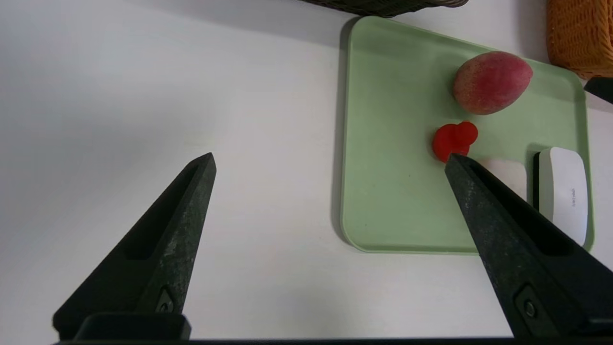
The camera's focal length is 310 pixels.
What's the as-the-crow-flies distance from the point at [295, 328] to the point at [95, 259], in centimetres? 19.4 centimetres
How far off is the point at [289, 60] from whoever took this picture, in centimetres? 33.6 centimetres
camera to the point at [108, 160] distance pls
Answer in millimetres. 277 millimetres
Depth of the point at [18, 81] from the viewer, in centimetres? 26.5 centimetres
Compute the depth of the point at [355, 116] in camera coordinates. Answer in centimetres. 34.8 centimetres
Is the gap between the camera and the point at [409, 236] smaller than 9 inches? no
